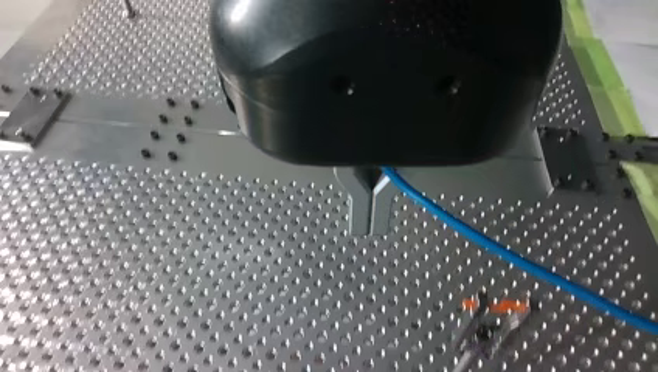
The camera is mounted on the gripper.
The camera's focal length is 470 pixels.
Input: For the spot at (301, 284) and the spot at (183, 78), which is farther from the camera?
Output: The spot at (183, 78)
Input: I need to know if the spot at (467, 290) is closer than 0.7 metres to the camera.
Output: Yes
Input: Is the separation between the spot at (638, 197) and the camera under 0.3 metres?
Output: No
Input: Does the spot at (345, 261) or the spot at (16, 135) sit farther from the camera?
Output: The spot at (16, 135)
Input: From this vantage point, how far off is the spot at (33, 241)?
Output: 0.456 metres
Input: I need the actual distance from the spot at (16, 135) to the spot at (33, 241), not the on-screen one.
Output: 0.157 metres
Input: Roughly how far is the spot at (638, 197) from the spot at (467, 290) in the actual scene?
Output: 0.233 metres
